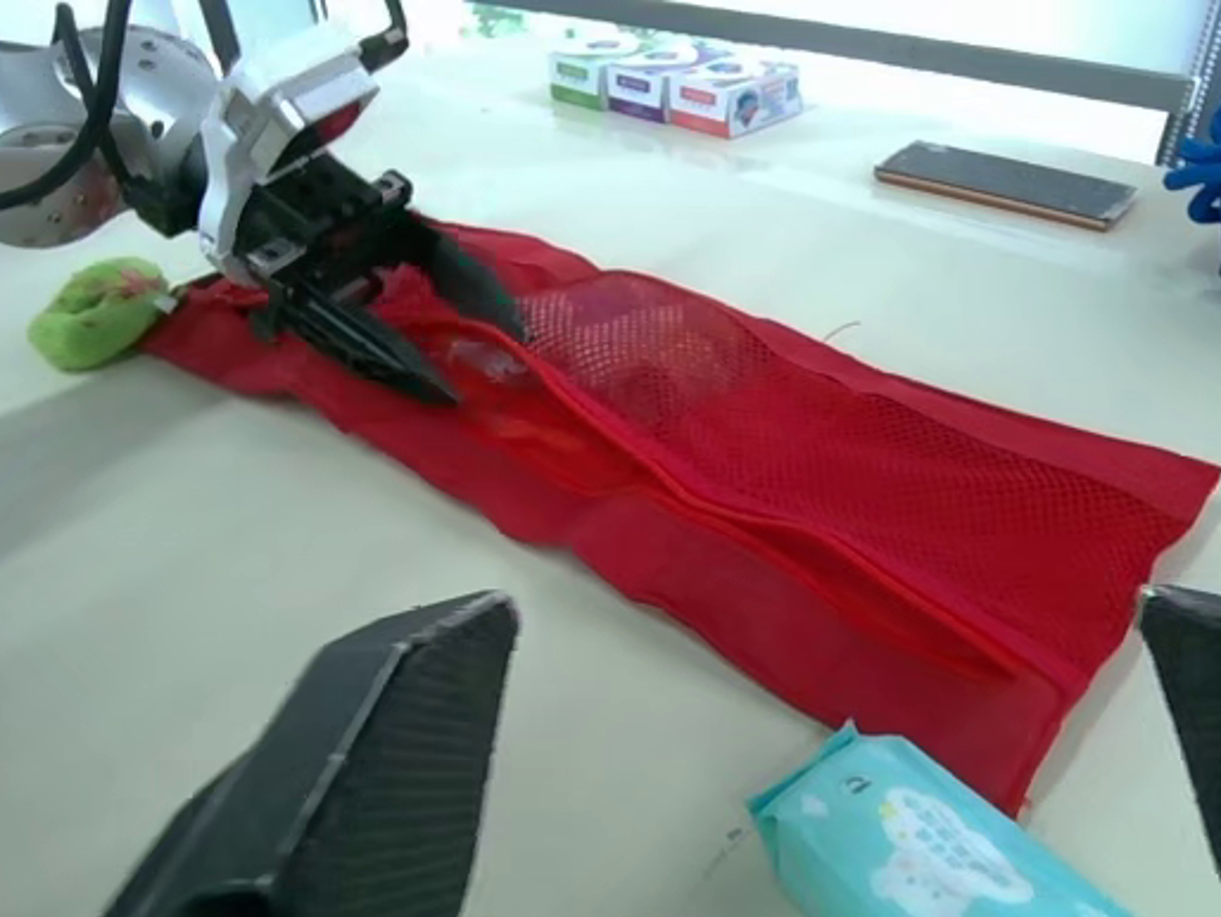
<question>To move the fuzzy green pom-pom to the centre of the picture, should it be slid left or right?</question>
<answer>right</answer>
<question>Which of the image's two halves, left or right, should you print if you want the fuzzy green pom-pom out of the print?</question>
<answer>right</answer>
